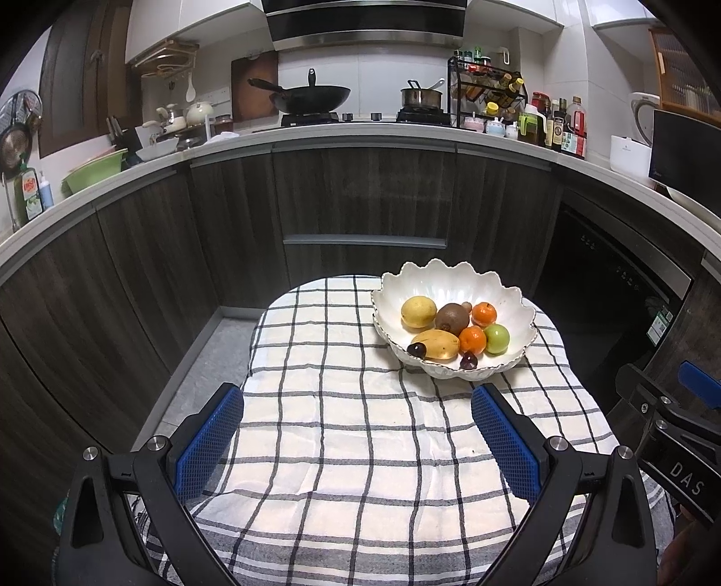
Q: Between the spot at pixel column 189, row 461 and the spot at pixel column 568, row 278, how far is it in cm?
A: approx. 100.8 cm
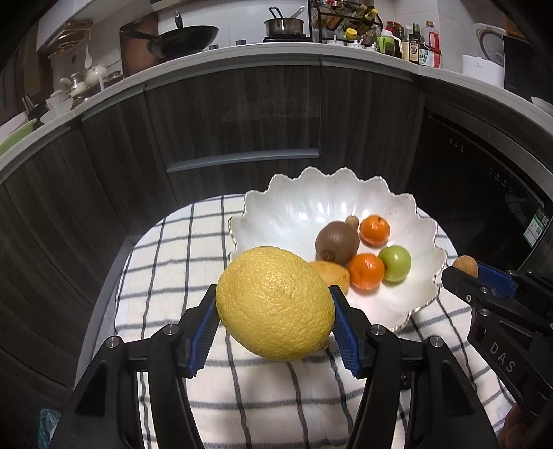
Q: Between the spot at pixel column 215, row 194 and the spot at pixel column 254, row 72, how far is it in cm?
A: approx. 50.2 cm
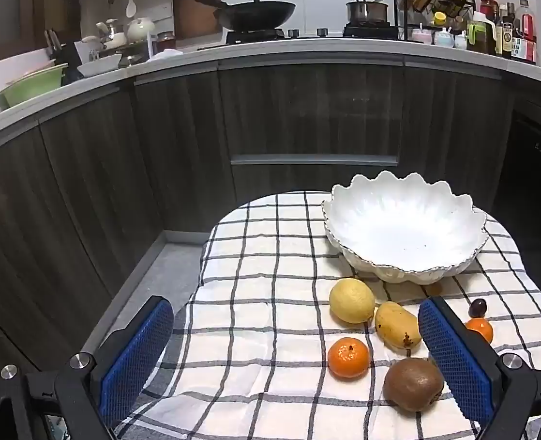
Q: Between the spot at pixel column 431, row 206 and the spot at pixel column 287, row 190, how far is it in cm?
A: approx. 62.2 cm
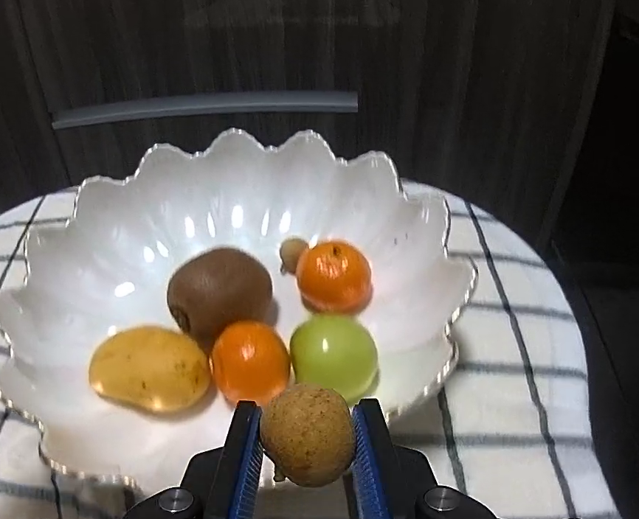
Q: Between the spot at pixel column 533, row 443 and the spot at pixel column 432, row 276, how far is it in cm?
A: approx. 11.9 cm
